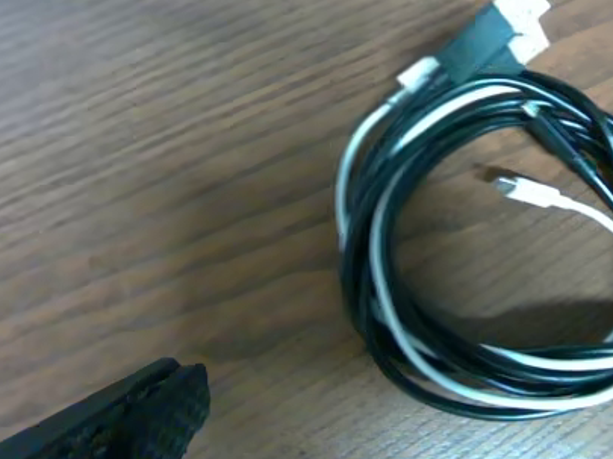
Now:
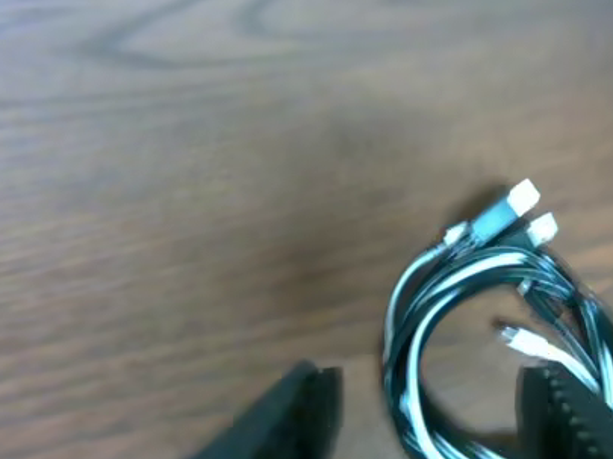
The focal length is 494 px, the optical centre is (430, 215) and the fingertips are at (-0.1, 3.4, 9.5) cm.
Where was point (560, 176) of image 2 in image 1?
out of view
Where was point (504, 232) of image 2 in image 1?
[491, 58]
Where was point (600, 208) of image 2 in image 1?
out of view
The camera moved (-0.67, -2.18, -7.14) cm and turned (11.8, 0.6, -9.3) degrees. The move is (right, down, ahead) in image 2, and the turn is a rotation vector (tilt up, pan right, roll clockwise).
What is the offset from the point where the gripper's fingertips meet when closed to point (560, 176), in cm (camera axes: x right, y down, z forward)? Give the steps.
In image 1: out of view, so can't triangulate
Estimated depth ≈ 30.4 cm
Right of the camera = (x - centre x) * depth / focal length = (560 - 430) * 30.4 / 494 = 8.0 cm
Down from the camera = (y - centre y) * depth / focal length = (176 - 215) * 30.4 / 494 = -2.4 cm
Offset = (right, down, depth) - fingertips = (8.0, -2.4, 30.4) - (-0.1, 3.4, 9.5) = (8.1, -5.8, 20.9) cm
Would the fingertips close on that exact spot? no
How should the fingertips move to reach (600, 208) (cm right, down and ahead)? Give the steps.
In image 1: out of view, so can't triangulate
Estimated depth ≈ 29.8 cm
Right of the camera = (x - centre x) * depth / focal length = (600 - 430) * 29.8 / 494 = 10.3 cm
Down from the camera = (y - centre y) * depth / focal length = (208 - 215) * 29.8 / 494 = -0.4 cm
Offset = (right, down, depth) - fingertips = (10.3, -0.4, 29.8) - (-0.1, 3.4, 9.5) = (10.4, -3.8, 20.3) cm
Would the fingertips close on that exact spot? no
